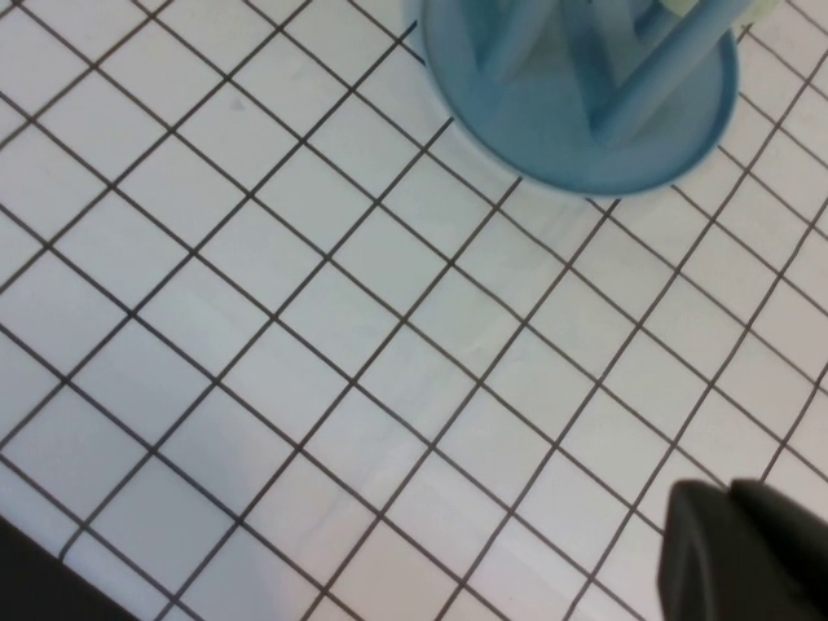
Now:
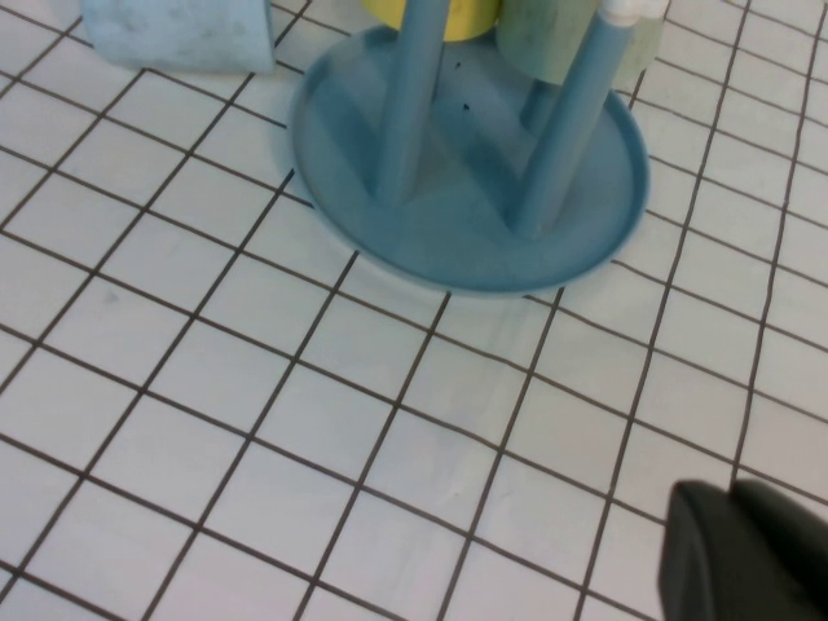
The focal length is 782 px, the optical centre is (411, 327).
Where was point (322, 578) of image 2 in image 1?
[359, 382]
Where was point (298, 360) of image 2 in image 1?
[379, 203]
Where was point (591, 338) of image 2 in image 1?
[629, 249]
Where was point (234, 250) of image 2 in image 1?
[348, 88]
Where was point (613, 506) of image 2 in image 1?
[600, 390]
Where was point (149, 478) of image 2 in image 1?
[243, 268]
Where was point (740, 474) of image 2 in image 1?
[711, 393]
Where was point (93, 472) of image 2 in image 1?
[201, 252]
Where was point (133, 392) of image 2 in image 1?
[243, 194]
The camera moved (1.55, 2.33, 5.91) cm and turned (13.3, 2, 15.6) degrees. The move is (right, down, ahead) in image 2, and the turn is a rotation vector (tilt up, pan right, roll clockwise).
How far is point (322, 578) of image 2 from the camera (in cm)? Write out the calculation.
Match in image 1: (359, 382)
Lens distortion: small
Without the rotation = (359, 382) rotated by (-13.3, -2, -15.6) degrees = (372, 586)
Parallax in x = 372 − 322 = 50 px
Pixels from centre = 372 − 411 = -39 px
Depth = (focal length × move right − pixels from centre × move ahead) ÷ parallax = (782 × 1.55 − (-39) × 5.91) ÷ 50 = (1212.1 − (-230.49)) ÷ 50 = 1442.59 ÷ 50 = 28.9 cm
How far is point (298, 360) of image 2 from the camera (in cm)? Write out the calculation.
Match in image 1: (379, 203)
Lens distortion: small
Without the rotation = (379, 203) rotated by (-13.3, -2, -15.6) degrees = (345, 400)
Parallax in x = 345 − 298 = 47 px
Pixels from centre = 345 − 411 = -66 px
Depth = (focal length × move right − pixels from centre × move ahead) ÷ parallax = (782 × 1.55 − (-66) × 5.91) ÷ 47 = (1212.1 − (-390.06)) ÷ 47 = 1602.16 ÷ 47 = 34.1 cm
